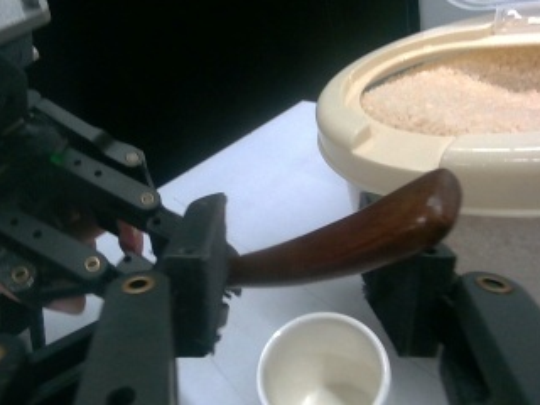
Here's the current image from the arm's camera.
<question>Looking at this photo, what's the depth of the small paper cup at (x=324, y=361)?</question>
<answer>Around 21.4 cm.</answer>
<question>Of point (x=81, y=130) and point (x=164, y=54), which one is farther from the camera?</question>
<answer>Point (x=164, y=54).</answer>
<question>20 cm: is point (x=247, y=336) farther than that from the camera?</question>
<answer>Yes.</answer>
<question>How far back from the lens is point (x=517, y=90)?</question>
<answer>Around 22.9 cm.</answer>
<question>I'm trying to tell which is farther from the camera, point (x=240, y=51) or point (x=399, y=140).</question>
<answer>Point (x=240, y=51).</answer>
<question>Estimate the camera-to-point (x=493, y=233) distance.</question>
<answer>Around 15.7 cm.</answer>
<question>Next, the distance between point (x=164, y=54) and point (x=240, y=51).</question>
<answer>Around 26.9 cm.</answer>
